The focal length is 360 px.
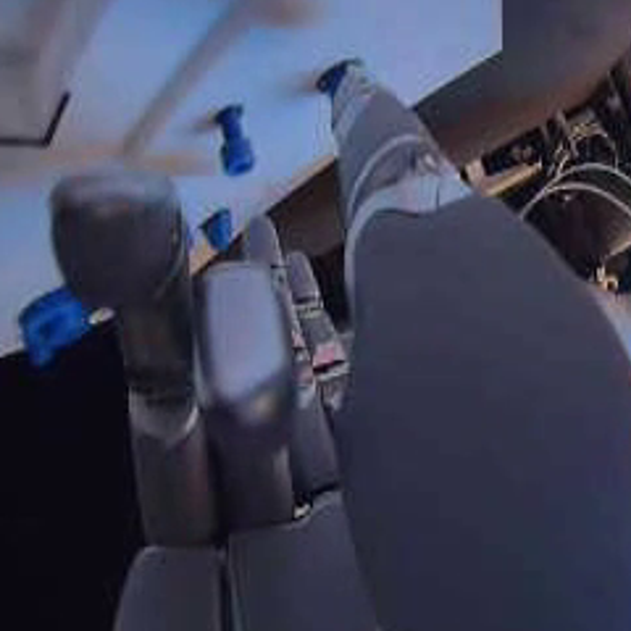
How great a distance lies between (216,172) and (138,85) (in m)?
0.077

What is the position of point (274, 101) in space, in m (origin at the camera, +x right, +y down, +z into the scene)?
(-0.021, -0.074, 0.145)

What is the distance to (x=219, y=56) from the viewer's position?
106mm

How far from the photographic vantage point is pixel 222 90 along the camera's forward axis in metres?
0.122

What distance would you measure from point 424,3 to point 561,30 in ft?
0.537

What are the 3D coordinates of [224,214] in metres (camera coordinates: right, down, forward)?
(-0.061, -0.052, 0.231)

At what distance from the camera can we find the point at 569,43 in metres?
0.213

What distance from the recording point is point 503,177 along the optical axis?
1384 millimetres

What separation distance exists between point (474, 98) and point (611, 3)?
137 millimetres

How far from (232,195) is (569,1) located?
0.811 ft

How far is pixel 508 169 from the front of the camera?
4.512ft

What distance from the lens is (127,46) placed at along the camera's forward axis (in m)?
0.087

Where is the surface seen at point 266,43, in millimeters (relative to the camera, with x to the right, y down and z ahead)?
(-21, -74, 110)

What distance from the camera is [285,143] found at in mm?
192

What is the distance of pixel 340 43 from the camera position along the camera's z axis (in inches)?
5.04

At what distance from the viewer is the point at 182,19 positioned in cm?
8.9

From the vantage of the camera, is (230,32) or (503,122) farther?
(503,122)

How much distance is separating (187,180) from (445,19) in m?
0.144

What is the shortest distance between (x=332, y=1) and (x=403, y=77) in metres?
0.090
